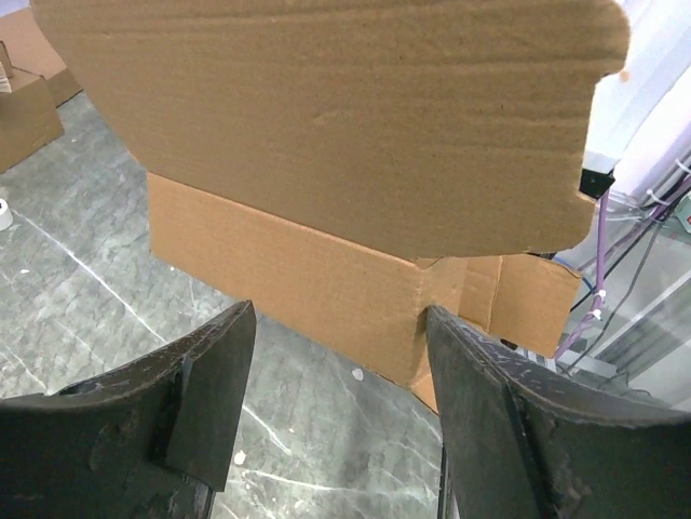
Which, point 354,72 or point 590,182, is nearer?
point 354,72

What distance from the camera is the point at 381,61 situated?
0.100 metres

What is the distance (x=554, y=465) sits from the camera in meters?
0.064

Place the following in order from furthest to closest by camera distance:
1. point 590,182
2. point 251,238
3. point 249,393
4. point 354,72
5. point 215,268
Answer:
point 590,182 > point 249,393 > point 215,268 > point 251,238 > point 354,72

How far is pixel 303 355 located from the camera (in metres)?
0.333

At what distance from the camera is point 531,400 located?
74mm

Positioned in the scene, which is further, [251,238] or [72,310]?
[72,310]

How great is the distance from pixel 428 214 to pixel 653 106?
28.4 centimetres

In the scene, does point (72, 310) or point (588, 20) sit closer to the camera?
point (588, 20)

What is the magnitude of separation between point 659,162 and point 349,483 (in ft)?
2.135

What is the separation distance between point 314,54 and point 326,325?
10.8 cm

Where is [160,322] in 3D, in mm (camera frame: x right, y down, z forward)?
(-141, 46, 323)

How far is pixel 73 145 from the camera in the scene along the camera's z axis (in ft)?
1.466

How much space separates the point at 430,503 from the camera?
27.6cm

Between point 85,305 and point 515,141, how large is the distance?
33.0cm

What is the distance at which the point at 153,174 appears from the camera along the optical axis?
0.223 m

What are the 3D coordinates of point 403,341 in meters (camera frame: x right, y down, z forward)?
(0.021, 0.029, 0.154)

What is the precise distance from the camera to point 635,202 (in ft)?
2.178

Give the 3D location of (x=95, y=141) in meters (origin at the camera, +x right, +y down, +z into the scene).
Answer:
(-0.273, -0.133, 0.460)

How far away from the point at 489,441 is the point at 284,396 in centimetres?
23.5

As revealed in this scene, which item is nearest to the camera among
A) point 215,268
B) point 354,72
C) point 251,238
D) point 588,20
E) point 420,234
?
point 588,20

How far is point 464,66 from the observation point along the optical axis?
9.1 centimetres

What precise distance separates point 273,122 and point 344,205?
3.5cm
